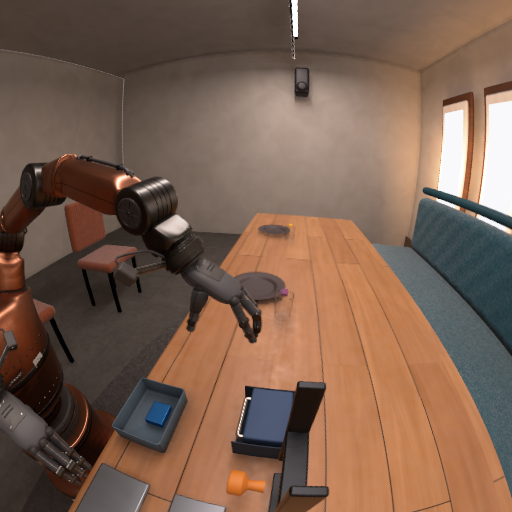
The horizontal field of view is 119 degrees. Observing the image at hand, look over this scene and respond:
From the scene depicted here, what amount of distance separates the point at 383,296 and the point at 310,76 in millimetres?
3667

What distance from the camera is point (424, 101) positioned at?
108.56 inches

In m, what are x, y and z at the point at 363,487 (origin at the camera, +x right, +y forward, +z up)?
(0.211, 0.296, -0.455)

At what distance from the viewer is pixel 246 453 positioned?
15.17 inches

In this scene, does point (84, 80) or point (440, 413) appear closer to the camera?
point (440, 413)

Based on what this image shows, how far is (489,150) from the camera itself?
1.44 metres

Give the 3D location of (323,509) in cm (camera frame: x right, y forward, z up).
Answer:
(12.4, 26.6, -46.5)

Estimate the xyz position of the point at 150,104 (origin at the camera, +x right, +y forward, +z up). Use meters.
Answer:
(-1.903, 3.572, 2.732)

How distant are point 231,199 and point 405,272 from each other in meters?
3.01

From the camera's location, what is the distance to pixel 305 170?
3.69 meters

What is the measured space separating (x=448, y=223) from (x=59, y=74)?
17.606ft

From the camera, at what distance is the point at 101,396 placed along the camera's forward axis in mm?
1170

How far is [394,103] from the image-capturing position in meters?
2.99

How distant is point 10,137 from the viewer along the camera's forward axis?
1.78m

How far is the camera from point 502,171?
1307mm

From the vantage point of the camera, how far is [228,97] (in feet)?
11.15

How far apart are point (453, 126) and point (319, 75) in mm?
2158

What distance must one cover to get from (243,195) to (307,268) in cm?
300.2

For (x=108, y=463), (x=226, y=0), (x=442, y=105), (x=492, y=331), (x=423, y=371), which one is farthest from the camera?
(x=442, y=105)

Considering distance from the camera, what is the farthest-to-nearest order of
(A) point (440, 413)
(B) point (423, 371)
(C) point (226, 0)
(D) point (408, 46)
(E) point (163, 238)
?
(D) point (408, 46) > (C) point (226, 0) > (B) point (423, 371) > (A) point (440, 413) > (E) point (163, 238)

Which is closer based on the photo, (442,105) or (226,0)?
(226,0)

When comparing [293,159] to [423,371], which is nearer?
[423,371]

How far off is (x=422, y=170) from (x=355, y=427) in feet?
13.40
